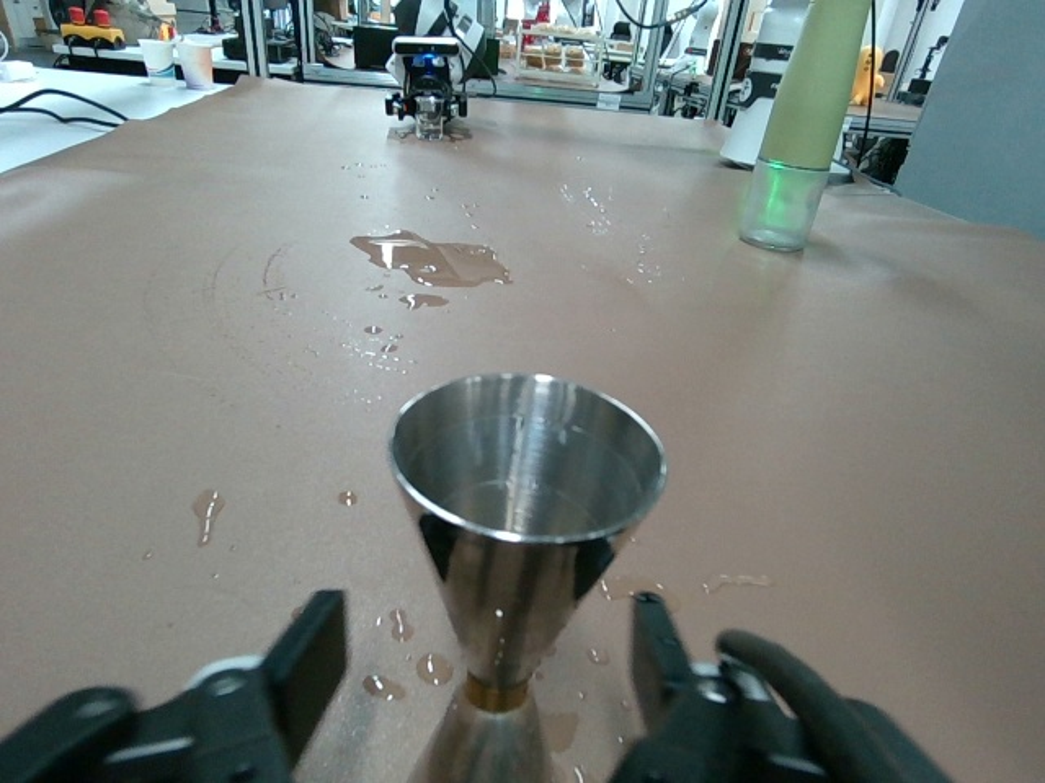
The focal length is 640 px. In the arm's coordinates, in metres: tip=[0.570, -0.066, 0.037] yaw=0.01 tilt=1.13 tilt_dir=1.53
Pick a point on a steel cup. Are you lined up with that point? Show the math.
Steel cup: at (526, 522)
Going straight down, the gripper lands at: (487, 637)
Gap right in the image ~ 0.007 m
Gap up in the image ~ -0.010 m, after correcting for the viewing angle (in raw pixels, the point is above the landing spot)
Image right, in the arm's axes = (cos(yaw), sin(yaw)) = (cos(0.01), sin(0.01)) = (1.000, 0.010)
Image up, in the arm's axes = (-sin(yaw), cos(yaw)) = (-0.010, 1.000)
Move = gap right * image right + gap up * image up = 0.007 * (1.000, 0.010) + (-0.010) * (-0.010, 1.000) = (0.007, -0.010) m
Target = tip + move = (0.570, -0.066) + (0.007, -0.010) = (0.577, -0.076) m
Length of the move = sqrt(0.007**2 + (-0.010)**2) = 0.012 m
Lined up (within 0.02 m)? 0.012 < 0.02, so yes
